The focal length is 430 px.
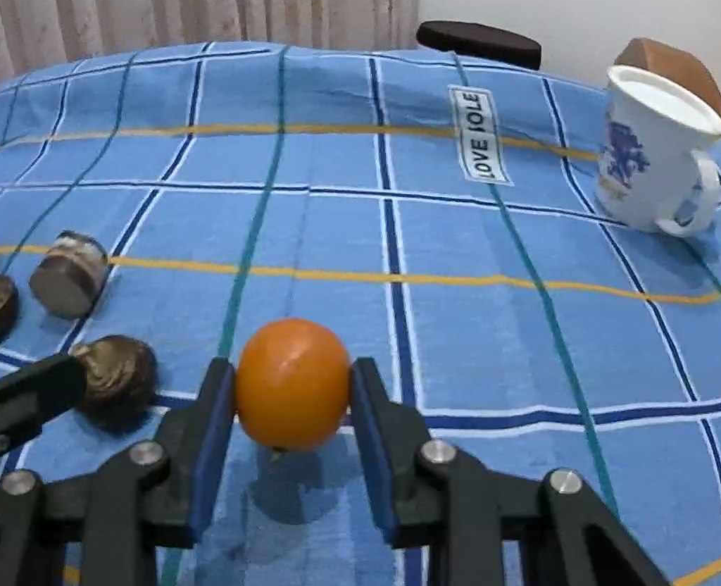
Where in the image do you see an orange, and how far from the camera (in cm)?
(292, 384), 10.9 cm

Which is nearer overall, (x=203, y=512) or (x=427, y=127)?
(x=203, y=512)

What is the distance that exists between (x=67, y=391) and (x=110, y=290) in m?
0.106

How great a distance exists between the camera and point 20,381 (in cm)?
8.4

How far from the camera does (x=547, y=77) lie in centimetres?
32.8

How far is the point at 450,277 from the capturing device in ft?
0.710

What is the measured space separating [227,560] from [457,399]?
102mm

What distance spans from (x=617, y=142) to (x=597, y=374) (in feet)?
0.569

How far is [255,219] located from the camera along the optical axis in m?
0.243

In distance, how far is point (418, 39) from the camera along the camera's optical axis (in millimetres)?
1768

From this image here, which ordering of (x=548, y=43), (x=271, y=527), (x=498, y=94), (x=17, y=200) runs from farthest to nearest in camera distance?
(x=548, y=43) → (x=498, y=94) → (x=17, y=200) → (x=271, y=527)

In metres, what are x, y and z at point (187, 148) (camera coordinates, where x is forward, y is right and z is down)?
(0.306, -0.134, -0.114)

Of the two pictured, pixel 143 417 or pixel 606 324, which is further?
pixel 606 324

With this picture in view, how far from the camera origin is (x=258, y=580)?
0.111 metres

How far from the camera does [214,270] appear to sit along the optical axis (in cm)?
21.1

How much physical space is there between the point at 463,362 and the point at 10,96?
51.3cm

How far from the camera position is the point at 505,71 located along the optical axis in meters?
0.326

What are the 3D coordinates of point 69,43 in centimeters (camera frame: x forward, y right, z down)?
(81.6, -75.8, -67.3)
